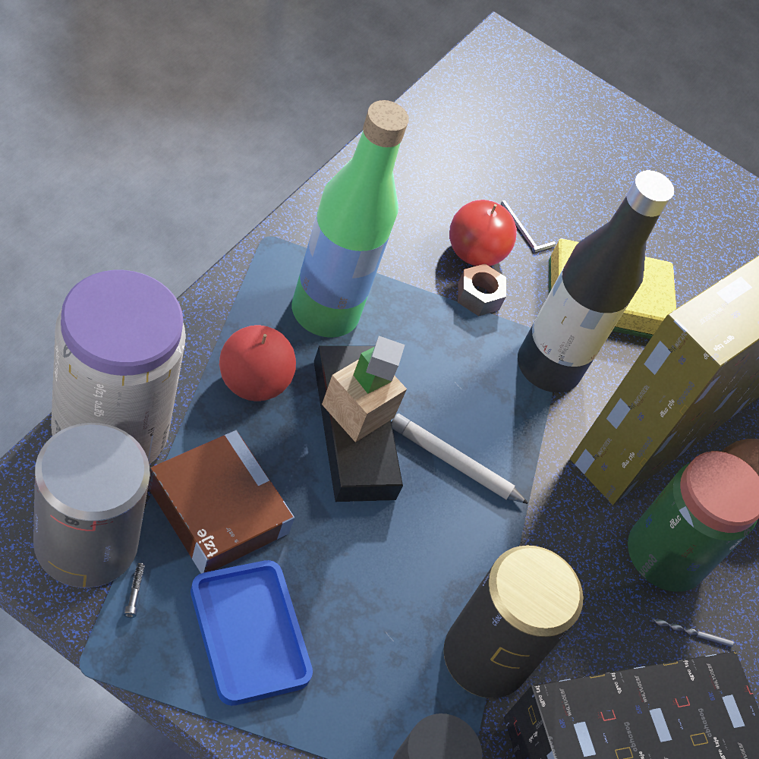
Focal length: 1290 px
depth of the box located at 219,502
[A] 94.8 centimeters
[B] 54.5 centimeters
[A]
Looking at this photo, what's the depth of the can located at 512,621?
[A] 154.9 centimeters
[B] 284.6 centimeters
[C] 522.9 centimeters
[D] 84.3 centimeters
[D]
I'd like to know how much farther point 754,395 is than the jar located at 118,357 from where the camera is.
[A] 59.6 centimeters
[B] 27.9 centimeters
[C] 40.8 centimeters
[B]
